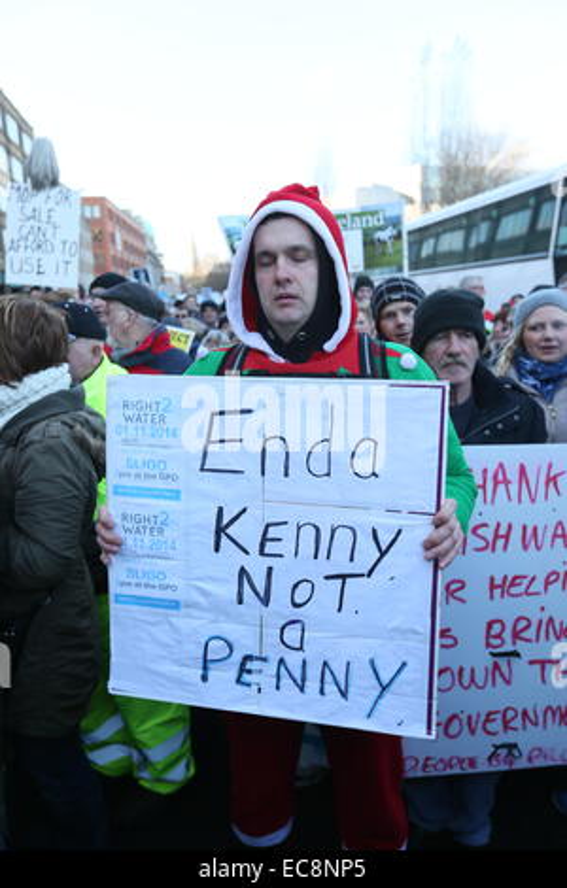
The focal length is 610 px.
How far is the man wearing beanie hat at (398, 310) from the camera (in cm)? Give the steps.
Opposite edges: (404, 276), (384, 341)
True span ≈ 35.1 cm
Span in the image = √((404 − 384)² + (341 − 276)²) = 68 px
Distance from the camera = focal length × true span ÷ span in the image = 610 × 35.1 ÷ 68 = 314.9 cm
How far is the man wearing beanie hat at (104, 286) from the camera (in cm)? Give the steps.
Opposite edges: (122, 274), (98, 316)
True span ≈ 34.8 cm
Span in the image = √((122 − 98)² + (316 − 274)²) = 48 px
Distance from the camera = focal length × true span ÷ span in the image = 610 × 34.8 ÷ 48 = 442.2 cm
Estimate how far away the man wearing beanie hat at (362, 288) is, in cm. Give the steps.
Opposite edges: (364, 273), (361, 304)
True span ≈ 29.4 cm
Span in the image = √((364 − 361)² + (304 − 273)²) = 31 px
Distance from the camera = focal length × true span ÷ span in the image = 610 × 29.4 ÷ 31 = 578.5 cm
